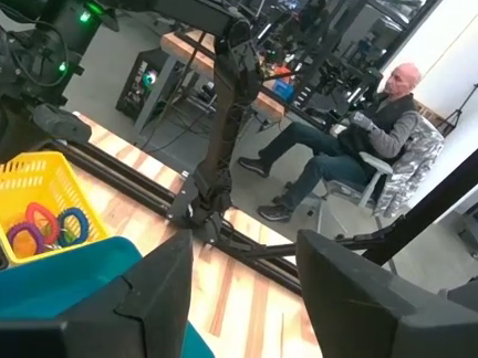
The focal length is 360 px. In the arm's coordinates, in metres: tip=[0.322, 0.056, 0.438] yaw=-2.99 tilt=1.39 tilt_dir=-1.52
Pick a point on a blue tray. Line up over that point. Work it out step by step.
Blue tray: pixel (30, 292)
Where the gripper would land: below the image
Offset right in the image ≈ -0.076 m
Offset up in the image ≈ 0.169 m
Image right, in the arm's axes = (cos(yaw), sin(yaw)) = (cos(-2.99), sin(-2.99)) = (-0.989, -0.151)
Image up, in the arm's axes = (-sin(yaw), cos(yaw)) = (0.151, -0.989)
Move = offset right · image right + offset up · image up = -0.076 · (-0.989, -0.151) + 0.169 · (0.151, -0.989) = (0.101, -0.156) m
Target = tip + move = (0.322, 0.056) + (0.101, -0.156) = (0.423, -0.100) m
Distance to move = √(0.101² + (-0.156)²) = 0.186 m
Lined up before moving (within 0.02 m)? 0.186 ≥ 0.02, so no
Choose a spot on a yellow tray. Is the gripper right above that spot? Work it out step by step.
Yellow tray: pixel (34, 178)
Where the gripper would land: below the image
Offset right in the image ≈ -0.140 m
Offset up in the image ≈ 0.320 m
Image right, in the arm's axes = (cos(yaw), sin(yaw)) = (cos(-2.99), sin(-2.99)) = (-0.989, -0.151)
Image up, in the arm's axes = (-sin(yaw), cos(yaw)) = (0.151, -0.989)
Move = offset right · image right + offset up · image up = -0.140 · (-0.989, -0.151) + 0.320 · (0.151, -0.989) = (0.187, -0.295) m
Target = tip + move = (0.322, 0.056) + (0.187, -0.295) = (0.509, -0.239) m
Distance to move = √(0.187² + (-0.295)²) = 0.349 m
Lined up (within 0.02 m)? 0.349 ≥ 0.02, so no
